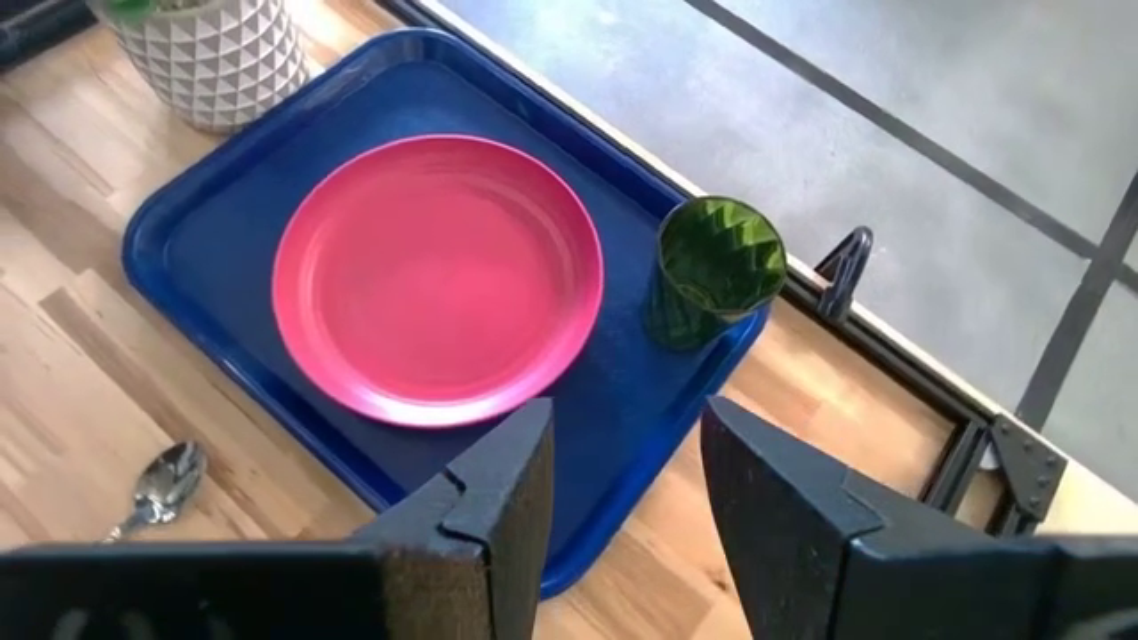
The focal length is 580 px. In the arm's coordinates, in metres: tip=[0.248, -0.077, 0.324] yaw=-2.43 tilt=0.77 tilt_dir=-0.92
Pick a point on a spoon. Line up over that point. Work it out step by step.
Spoon: pixel (164, 489)
Where the gripper would land: (569, 530)
Offset right in the picture ≈ -0.288 m
Offset up in the picture ≈ 0.024 m
Picture right, in the arm's axes = (cos(yaw), sin(yaw)) = (cos(-2.43), sin(-2.43)) = (-0.757, -0.653)
Picture up, in the arm's axes = (-sin(yaw), cos(yaw)) = (0.653, -0.757)
Move = offset right × picture right + offset up × picture up = -0.288 × (-0.757, -0.653) + 0.024 × (0.653, -0.757) = (0.234, 0.170) m
New position = tip + move = (0.248, -0.077) + (0.234, 0.170) = (0.482, 0.093) m
Length of the move = √(0.234² + 0.170²) = 0.289 m
Lined up before the move (within 0.02 m)? 0.289 ≥ 0.02, so no
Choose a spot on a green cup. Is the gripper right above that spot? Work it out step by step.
Green cup: pixel (721, 251)
Where the gripper would land: (569, 530)
Offset right in the picture ≈ 0.111 m
Offset up in the picture ≈ 0.196 m
Picture right, in the arm's axes = (cos(yaw), sin(yaw)) = (cos(-2.43), sin(-2.43)) = (-0.757, -0.653)
Picture up, in the arm's axes = (-sin(yaw), cos(yaw)) = (0.653, -0.757)
Move = offset right × picture right + offset up × picture up = 0.111 × (-0.757, -0.653) + 0.196 × (0.653, -0.757) = (0.044, -0.221) m
New position = tip + move = (0.248, -0.077) + (0.044, -0.221) = (0.292, -0.298) m
Length of the move = √(0.044² + (-0.221)²) = 0.225 m
Lined up (within 0.02 m)? 0.225 ≥ 0.02, so no
